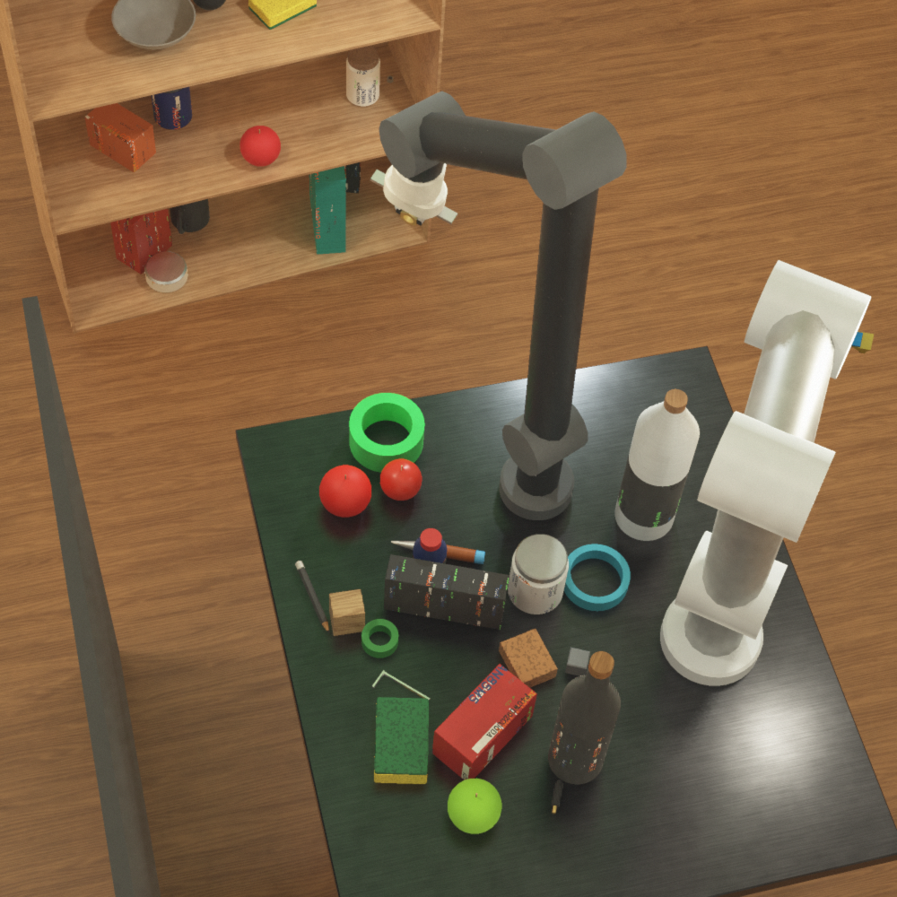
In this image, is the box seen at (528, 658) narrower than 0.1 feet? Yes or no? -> No.
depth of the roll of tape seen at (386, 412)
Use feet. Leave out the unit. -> 9.1
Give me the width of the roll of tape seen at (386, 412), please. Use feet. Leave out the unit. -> 0.4
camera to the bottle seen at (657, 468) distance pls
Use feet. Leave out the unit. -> 8.3
